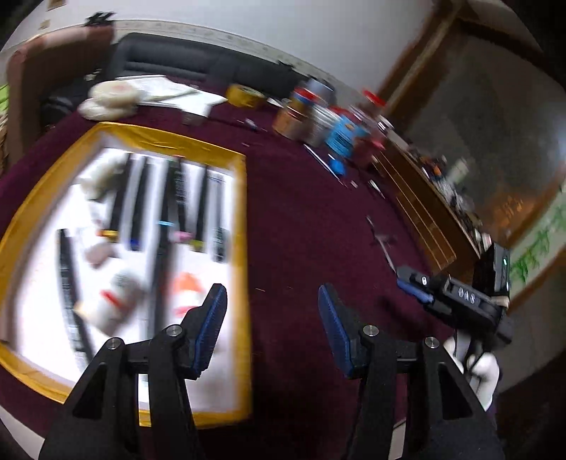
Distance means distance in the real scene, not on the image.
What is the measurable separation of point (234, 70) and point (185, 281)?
5.007ft

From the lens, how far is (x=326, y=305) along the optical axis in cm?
9.8

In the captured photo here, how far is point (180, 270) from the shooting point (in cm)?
19.2

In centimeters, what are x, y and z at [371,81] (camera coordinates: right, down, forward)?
(91.9, -139.2, 149.4)

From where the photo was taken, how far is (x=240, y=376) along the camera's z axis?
12.5 centimetres

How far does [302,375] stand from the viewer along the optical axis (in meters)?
0.177

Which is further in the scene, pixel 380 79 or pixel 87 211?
pixel 380 79

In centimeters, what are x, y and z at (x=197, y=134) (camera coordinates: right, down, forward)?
(-14.0, -18.4, 36.7)

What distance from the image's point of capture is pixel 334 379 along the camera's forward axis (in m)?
0.185

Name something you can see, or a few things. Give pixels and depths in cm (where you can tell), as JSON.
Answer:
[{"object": "yellow tape roll", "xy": [244, 96], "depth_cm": 54.0}, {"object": "small orange-capped bottle", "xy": [186, 294], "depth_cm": 17.6}, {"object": "red label", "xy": [115, 302]}, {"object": "gold-rimmed white tray", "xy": [241, 226]}]

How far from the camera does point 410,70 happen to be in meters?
1.107

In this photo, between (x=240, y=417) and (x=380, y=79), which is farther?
(x=380, y=79)

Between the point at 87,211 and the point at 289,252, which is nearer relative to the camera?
the point at 87,211

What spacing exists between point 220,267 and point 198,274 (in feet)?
0.081

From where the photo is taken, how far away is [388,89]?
130.5 centimetres

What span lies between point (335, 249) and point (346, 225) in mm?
85

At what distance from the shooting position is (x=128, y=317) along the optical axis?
0.138 meters

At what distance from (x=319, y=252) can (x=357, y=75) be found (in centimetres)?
195.6
